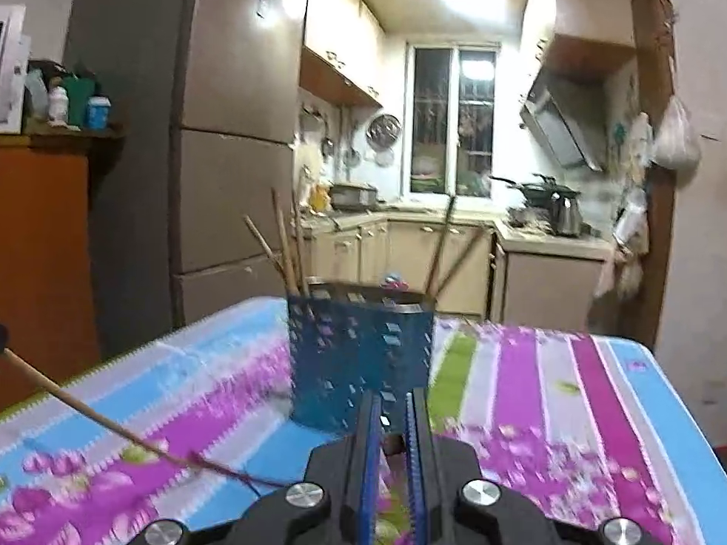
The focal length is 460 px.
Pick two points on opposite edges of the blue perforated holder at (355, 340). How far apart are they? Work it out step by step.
Physical size: about 13.9 cm
Opposite edges: (290, 353), (429, 365)
Size in pixels = sqrt((429 - 290)^2 + (365 - 353)^2) = 140 px
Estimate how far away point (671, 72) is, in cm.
123.7
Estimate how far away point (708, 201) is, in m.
1.312
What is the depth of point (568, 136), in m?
2.349
